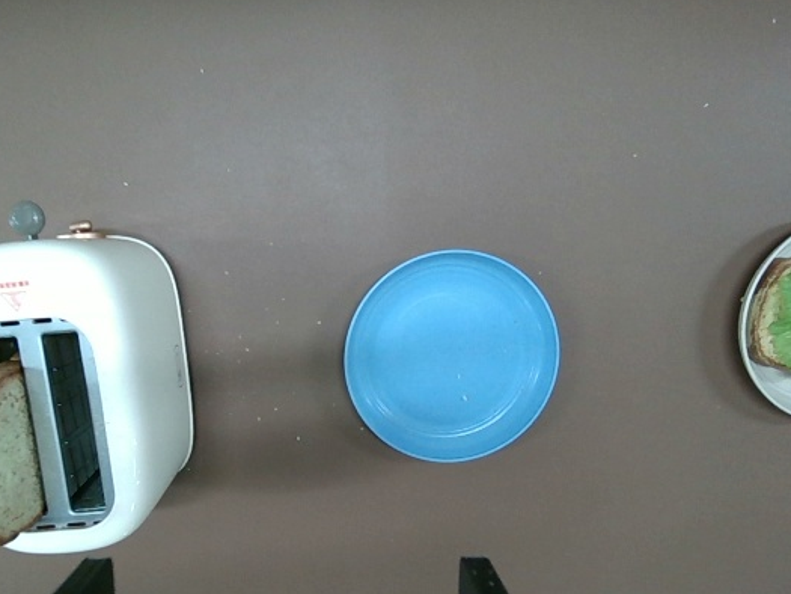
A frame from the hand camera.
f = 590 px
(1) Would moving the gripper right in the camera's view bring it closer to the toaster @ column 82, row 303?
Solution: No
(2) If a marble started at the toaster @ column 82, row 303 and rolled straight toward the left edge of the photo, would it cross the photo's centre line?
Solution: No
